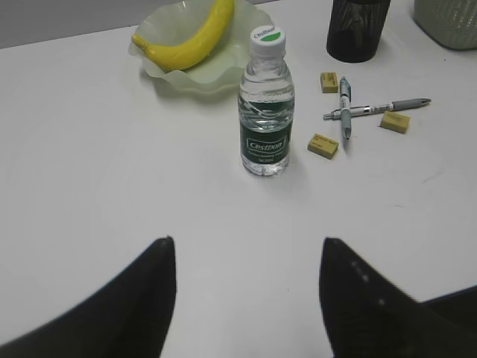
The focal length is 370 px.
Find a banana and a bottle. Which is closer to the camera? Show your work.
Banana: pixel (181, 56), depth ≈ 54.6 cm
Bottle: pixel (267, 89), depth ≈ 34.3 cm
Comparison: 34.3 < 54.6
Answer: bottle
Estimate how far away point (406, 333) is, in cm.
6.8
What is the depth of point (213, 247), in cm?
38.1
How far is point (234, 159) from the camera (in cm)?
45.4
